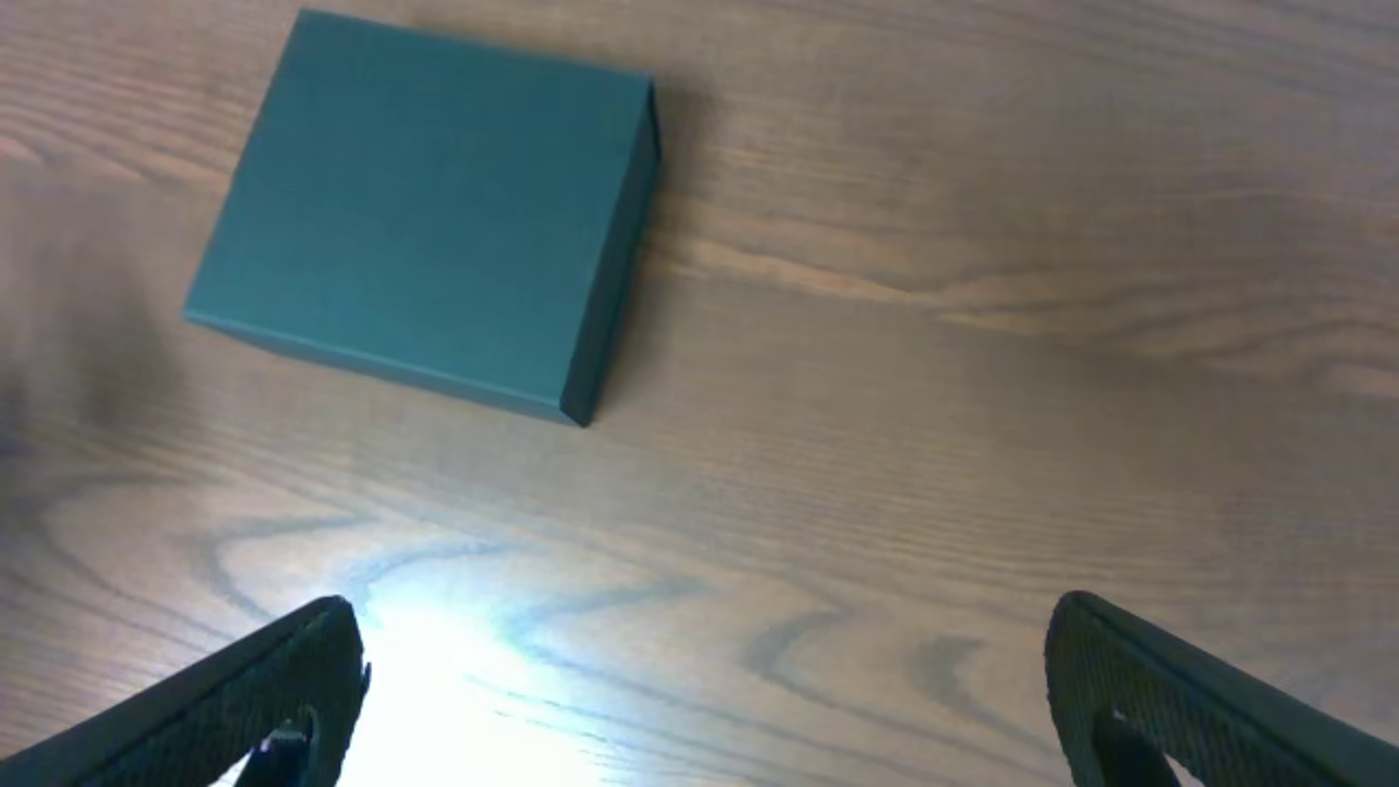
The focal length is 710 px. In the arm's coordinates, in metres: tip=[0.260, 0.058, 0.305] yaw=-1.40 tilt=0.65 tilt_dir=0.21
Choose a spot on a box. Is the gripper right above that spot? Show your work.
Box: at (433, 215)
Going straight down, the gripper lands at: (713, 572)
Error right in the image: about -0.141 m
Error up in the image: about 0.178 m
Image right, in the arm's axes = (cos(yaw), sin(yaw)) = (cos(-1.40), sin(-1.40)) = (0.170, -0.985)
Image up, in the arm's axes = (-sin(yaw), cos(yaw)) = (0.985, 0.170)
Move = error right * image right + error up * image up = -0.141 * (0.170, -0.985) + 0.178 * (0.985, 0.170) = (0.151, 0.169) m
Goal = tip + move = (0.260, 0.058) + (0.151, 0.169) = (0.411, 0.227) m
Length of the move = sqrt(0.151^2 + 0.169^2) = 0.227 m
Lined up (within 0.02 m)? 0.227 >= 0.02, so no
